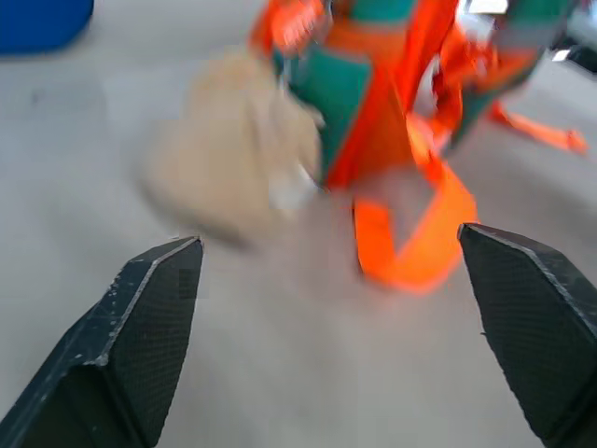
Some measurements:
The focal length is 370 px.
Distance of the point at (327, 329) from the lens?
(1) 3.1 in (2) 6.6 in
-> (2) 6.6 in
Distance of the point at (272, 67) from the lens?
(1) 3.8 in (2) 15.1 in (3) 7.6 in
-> (3) 7.6 in
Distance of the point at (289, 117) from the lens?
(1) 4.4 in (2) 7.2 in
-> (2) 7.2 in
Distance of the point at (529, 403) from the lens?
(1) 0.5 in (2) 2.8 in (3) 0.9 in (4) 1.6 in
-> (2) 2.8 in
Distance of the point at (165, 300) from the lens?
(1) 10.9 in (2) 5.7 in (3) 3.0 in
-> (3) 3.0 in
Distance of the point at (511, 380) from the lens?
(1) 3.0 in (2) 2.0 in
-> (1) 3.0 in
